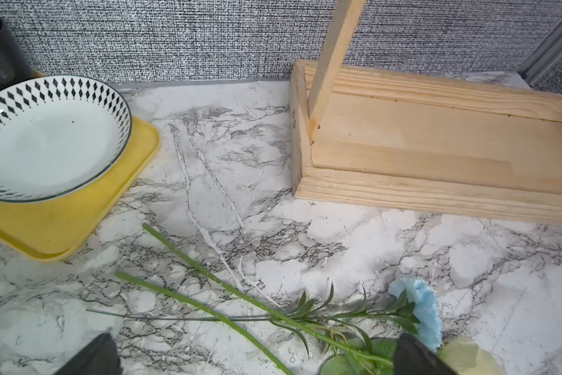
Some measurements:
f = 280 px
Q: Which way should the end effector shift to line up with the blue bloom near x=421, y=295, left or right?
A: right
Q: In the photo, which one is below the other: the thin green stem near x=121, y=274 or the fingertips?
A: the fingertips
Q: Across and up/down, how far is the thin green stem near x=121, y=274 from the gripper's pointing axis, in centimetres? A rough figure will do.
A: 14 centimetres left, 13 centimetres down
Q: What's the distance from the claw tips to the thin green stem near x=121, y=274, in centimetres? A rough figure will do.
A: ~26 centimetres
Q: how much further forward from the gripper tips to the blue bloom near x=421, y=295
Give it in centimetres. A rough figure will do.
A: ~15 centimetres
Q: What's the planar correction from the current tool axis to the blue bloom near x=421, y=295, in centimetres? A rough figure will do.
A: 18 centimetres right, 14 centimetres down
